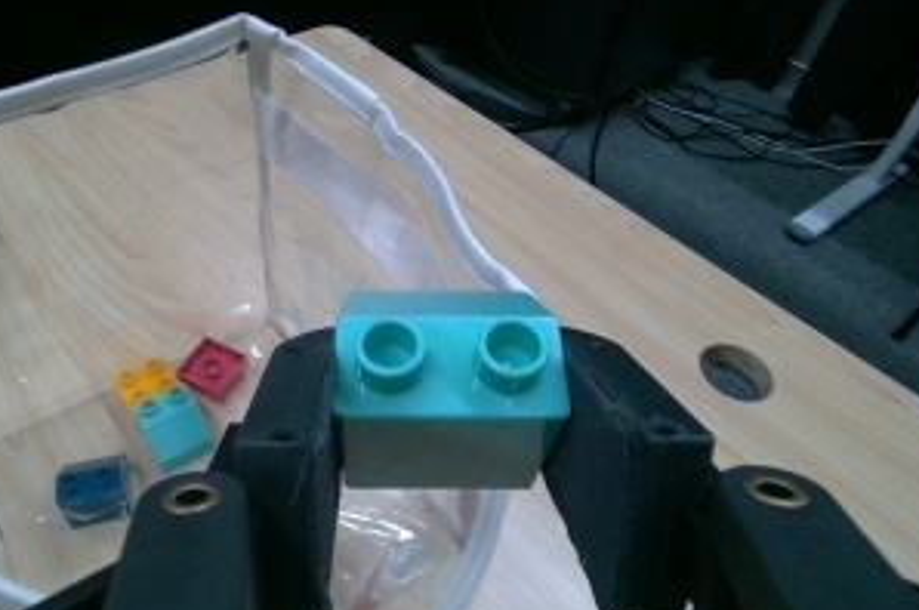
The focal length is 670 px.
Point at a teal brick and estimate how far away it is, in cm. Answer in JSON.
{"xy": [451, 405], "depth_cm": 8.8}
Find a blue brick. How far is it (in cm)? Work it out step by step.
Location: (94, 497)
Endpoints: (57, 491), (127, 491)
Size in pixels = 127 - 57 = 70 px
Physical size ≈ 3.3 cm
Distance = focal length × physical size / size in pixels = 670 × 3.3 / 70 = 31.6 cm
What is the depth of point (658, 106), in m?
1.970
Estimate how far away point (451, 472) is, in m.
0.097
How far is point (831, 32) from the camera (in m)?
1.841
